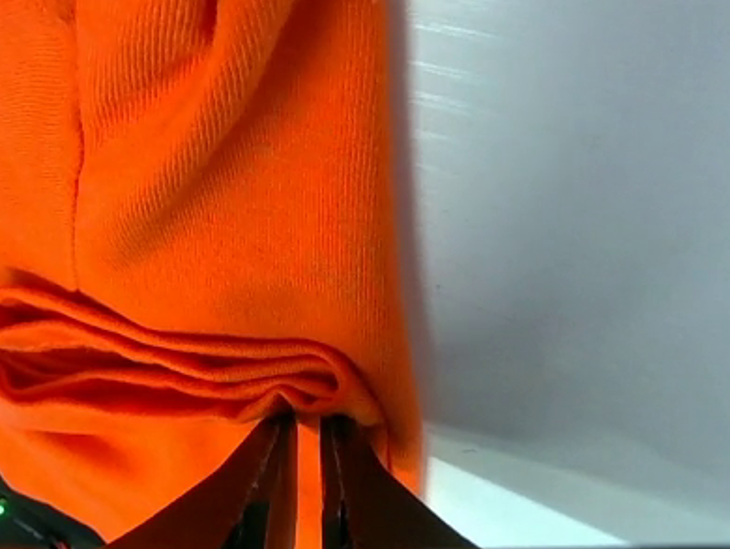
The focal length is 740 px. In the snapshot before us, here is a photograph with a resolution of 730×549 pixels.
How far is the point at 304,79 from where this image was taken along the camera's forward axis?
0.10 m

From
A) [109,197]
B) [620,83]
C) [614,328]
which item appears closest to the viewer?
[620,83]

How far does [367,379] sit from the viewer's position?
0.427ft

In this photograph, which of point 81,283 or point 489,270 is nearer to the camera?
point 489,270

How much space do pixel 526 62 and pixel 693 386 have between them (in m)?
0.05

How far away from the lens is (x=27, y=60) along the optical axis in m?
0.12

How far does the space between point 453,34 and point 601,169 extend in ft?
0.07

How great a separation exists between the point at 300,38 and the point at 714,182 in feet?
0.16

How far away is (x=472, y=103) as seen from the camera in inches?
3.29

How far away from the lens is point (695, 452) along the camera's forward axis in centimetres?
10.9

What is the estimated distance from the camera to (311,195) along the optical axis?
0.352ft

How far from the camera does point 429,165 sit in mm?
93

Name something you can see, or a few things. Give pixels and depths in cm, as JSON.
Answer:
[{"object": "shirt", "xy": [167, 90], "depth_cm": 10.6}]

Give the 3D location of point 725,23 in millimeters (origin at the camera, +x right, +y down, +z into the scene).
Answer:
(31, -22, 67)

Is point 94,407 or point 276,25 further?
point 94,407

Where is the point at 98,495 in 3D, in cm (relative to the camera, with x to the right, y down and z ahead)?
(-8.4, 6.9, 22.6)

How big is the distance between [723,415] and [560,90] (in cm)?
5.3

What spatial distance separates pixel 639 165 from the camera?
7.9 centimetres
